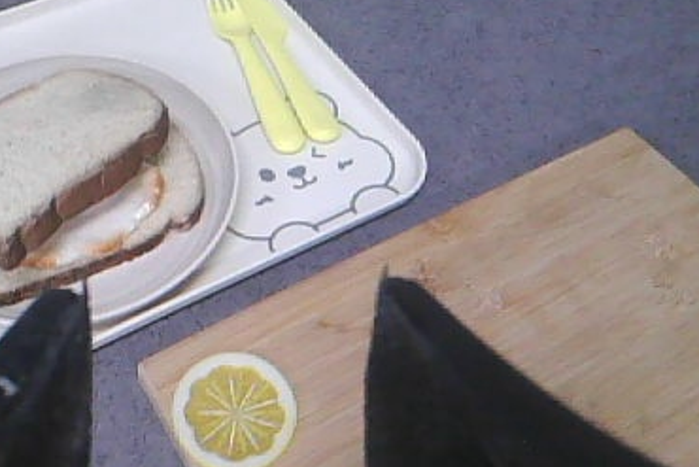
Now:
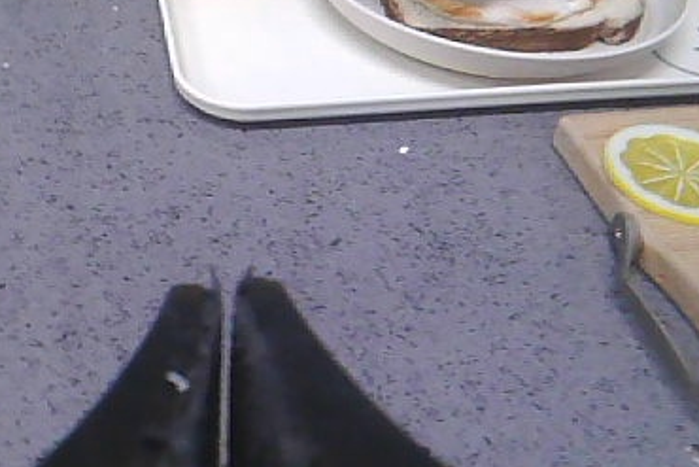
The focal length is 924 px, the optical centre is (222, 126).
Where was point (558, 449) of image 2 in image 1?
out of view
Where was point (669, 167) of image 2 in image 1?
[225, 409]
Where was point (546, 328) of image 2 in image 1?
out of view
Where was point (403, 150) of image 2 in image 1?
hidden
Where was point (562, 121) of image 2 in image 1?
[140, 366]
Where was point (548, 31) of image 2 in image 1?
[122, 252]
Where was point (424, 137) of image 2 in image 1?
hidden
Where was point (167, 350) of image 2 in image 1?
on the gripper
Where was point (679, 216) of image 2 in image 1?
out of view
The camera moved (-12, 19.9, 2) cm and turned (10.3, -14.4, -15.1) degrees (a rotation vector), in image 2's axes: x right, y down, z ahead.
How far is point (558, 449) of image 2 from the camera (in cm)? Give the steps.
Match in image 1: out of view, so can't triangulate
Depth by eye ≈ 29.0 cm
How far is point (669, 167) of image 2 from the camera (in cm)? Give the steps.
Match in image 1: (225, 409)
Lens distortion: small
With the camera's turn undone = (225, 409) rotated by (-10.3, 14.4, 15.1) degrees = (363, 634)
Parallax in y = 634 - 167 = 467 px
Pixels from centre = 634 - 126 = 508 px
Depth = (focal length × move down - pixels from centre × move ahead) / parallax = (924 × 19.9 - 508 × 2) / 467 = (18387.6 - 1016) / 467 = 17371.6 / 467 = 37.2 cm
